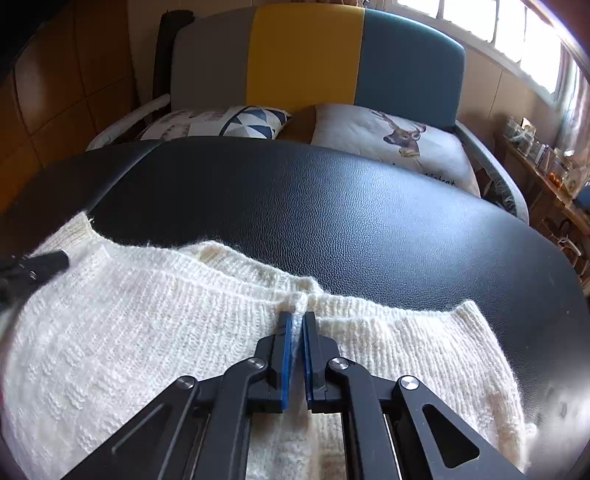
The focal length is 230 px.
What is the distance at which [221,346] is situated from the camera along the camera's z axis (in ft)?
0.38

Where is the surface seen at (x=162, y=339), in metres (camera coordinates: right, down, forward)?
(-0.078, 0.049, 0.115)

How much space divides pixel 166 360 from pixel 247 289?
7.1cm

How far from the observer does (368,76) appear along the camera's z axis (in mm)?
534

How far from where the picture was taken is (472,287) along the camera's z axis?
163mm

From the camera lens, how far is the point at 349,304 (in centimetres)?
15.1

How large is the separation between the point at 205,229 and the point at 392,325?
17.1 centimetres

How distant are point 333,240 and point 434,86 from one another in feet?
2.53

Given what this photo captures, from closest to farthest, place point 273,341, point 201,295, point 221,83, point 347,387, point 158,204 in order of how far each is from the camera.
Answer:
1. point 347,387
2. point 273,341
3. point 201,295
4. point 158,204
5. point 221,83

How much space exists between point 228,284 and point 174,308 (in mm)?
41

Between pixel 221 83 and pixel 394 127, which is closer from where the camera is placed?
pixel 394 127

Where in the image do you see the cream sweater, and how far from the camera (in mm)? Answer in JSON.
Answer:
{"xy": [148, 325], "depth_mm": 120}

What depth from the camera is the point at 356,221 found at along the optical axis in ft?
0.67

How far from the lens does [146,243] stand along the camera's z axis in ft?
0.60

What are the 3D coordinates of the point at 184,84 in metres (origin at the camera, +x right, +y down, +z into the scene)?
(-0.440, -0.708, 0.647)

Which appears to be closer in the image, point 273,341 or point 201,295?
point 273,341

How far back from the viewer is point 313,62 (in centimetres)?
54.1

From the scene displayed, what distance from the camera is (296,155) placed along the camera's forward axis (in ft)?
0.90
